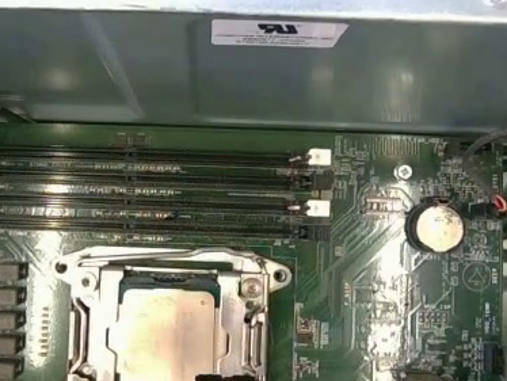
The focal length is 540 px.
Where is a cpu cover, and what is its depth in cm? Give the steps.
Position in the image: (164, 265)
Endpoints: (70, 335), (268, 341)
Size in the image = √((268 − 70)² + (341 − 335)²) = 198 px
Real size ≈ 8.3 cm
Depth = focal length × real size ÷ size in the image = 540 × 8.3 ÷ 198 = 22.6 cm
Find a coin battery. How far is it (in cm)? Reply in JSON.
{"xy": [434, 224], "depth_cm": 22.6}
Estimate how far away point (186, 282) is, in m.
0.227
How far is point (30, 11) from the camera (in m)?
0.089
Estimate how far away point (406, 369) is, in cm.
22.8
